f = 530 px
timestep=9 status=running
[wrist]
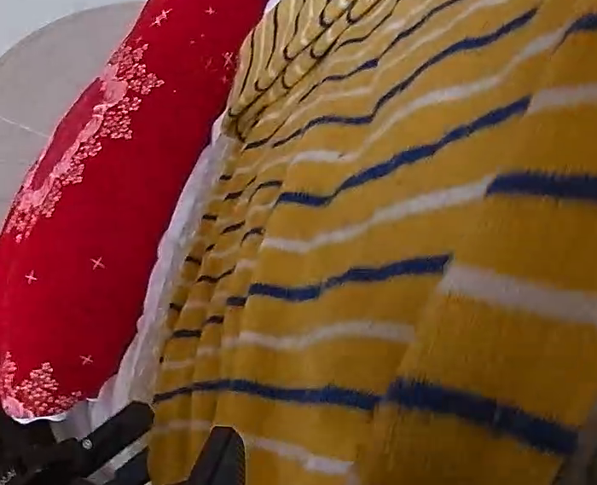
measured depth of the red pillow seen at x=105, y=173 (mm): 713
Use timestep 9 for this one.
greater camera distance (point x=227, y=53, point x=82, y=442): point x=227, y=53
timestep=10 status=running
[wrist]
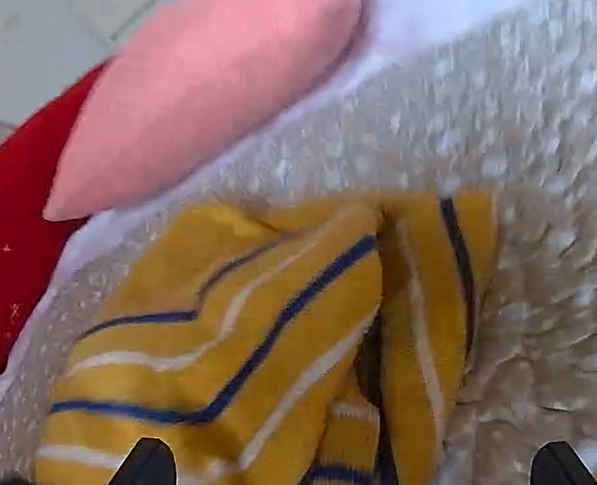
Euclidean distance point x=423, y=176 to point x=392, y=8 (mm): 355
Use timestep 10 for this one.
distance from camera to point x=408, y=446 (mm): 163
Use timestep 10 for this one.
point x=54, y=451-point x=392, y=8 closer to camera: point x=54, y=451
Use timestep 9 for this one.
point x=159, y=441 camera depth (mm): 312
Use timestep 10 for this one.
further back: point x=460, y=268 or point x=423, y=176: point x=423, y=176
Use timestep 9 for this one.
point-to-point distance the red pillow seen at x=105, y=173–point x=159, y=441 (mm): 497
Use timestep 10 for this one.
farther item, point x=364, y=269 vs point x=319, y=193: point x=319, y=193
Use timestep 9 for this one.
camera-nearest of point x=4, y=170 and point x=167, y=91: point x=167, y=91
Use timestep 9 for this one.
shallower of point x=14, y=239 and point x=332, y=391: point x=332, y=391
